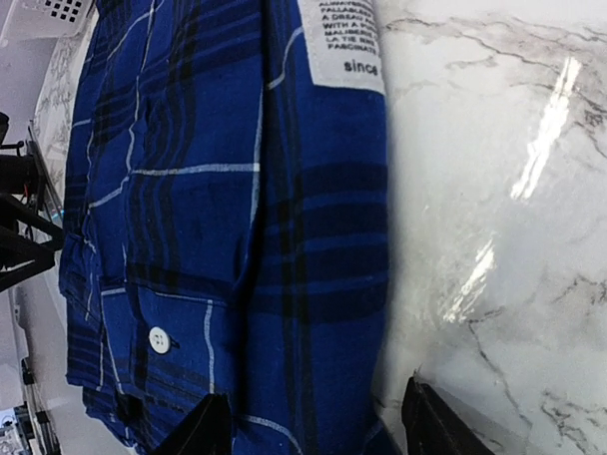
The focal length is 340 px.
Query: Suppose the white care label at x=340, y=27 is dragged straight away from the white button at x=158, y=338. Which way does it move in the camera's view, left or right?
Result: right
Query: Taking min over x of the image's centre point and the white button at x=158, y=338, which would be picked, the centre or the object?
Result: the object
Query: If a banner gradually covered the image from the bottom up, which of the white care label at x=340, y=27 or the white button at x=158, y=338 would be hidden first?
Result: the white button
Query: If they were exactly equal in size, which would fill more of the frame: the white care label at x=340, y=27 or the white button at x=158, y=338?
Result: the white care label
